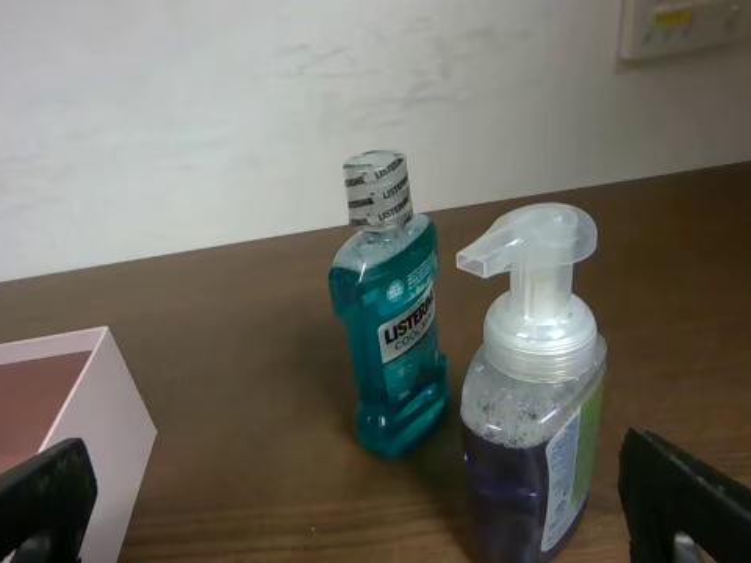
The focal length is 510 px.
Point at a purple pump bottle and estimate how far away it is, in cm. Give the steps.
Position in the image: (534, 423)
Endpoints: (463, 384), (600, 381)
Apparent span = √((600 − 463)² + (384 − 381)²) = 137 px
Actual span ≈ 5.2 cm
Depth = focal length × actual span ÷ apparent span = 510 × 5.2 ÷ 137 = 19.4 cm
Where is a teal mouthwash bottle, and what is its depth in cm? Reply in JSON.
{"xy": [387, 313], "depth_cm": 26.0}
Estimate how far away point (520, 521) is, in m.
0.21
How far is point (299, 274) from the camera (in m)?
0.54
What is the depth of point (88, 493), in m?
0.09
